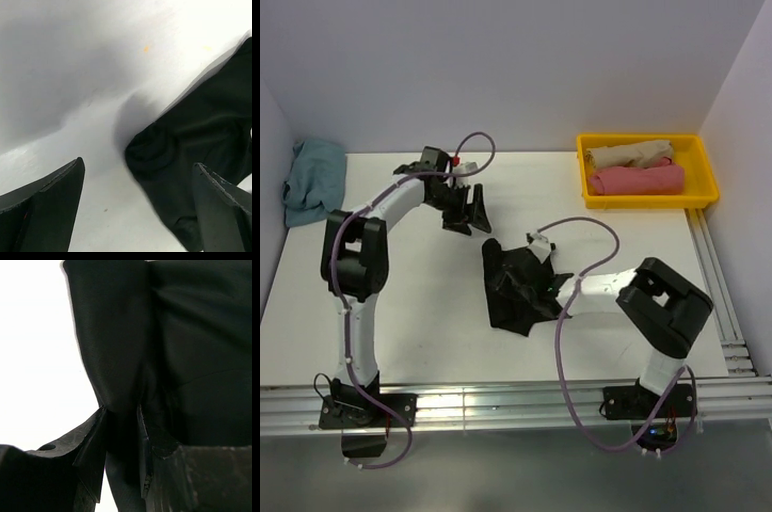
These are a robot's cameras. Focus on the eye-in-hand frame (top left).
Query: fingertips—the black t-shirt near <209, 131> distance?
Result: About 13.9 centimetres
